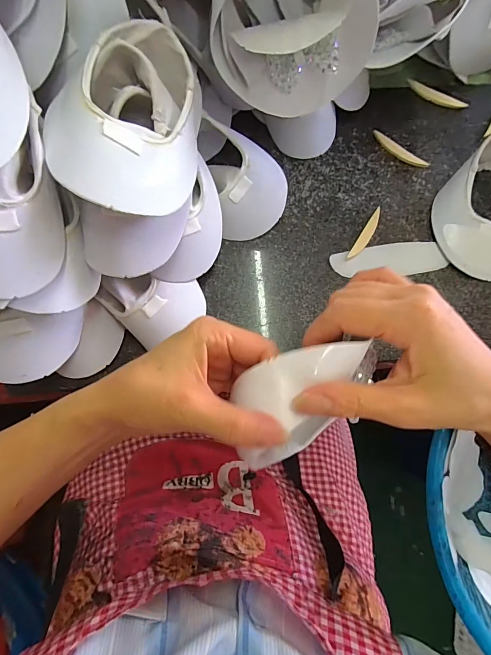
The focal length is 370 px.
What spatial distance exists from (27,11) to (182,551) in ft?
1.386

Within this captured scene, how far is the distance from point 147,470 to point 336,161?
1.392ft

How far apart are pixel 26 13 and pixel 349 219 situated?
322 mm

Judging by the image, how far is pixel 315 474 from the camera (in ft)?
1.487

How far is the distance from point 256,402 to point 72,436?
11.0cm

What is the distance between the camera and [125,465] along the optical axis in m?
0.437

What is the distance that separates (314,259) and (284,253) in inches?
1.30

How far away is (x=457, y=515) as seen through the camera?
2.019 ft

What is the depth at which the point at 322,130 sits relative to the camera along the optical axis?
42.8 centimetres

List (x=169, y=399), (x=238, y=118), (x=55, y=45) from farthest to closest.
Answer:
1. (x=238, y=118)
2. (x=55, y=45)
3. (x=169, y=399)

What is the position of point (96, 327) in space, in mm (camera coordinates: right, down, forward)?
(-141, 0, 344)

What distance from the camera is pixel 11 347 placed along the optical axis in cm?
30.0

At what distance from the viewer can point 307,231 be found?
1.322ft

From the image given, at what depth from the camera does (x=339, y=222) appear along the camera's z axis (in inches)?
16.01

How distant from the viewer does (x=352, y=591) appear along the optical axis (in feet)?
1.092

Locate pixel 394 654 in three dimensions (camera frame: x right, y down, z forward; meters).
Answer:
(0.093, 0.203, 0.227)

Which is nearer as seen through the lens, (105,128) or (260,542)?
(105,128)

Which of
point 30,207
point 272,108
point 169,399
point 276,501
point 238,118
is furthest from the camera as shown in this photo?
point 238,118

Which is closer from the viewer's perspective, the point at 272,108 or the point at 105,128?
the point at 105,128

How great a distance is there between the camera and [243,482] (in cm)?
40.2

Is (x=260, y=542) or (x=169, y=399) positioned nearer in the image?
(x=169, y=399)

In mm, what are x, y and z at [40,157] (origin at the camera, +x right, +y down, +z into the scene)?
(-131, -109, 235)

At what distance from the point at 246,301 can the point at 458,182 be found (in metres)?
0.262
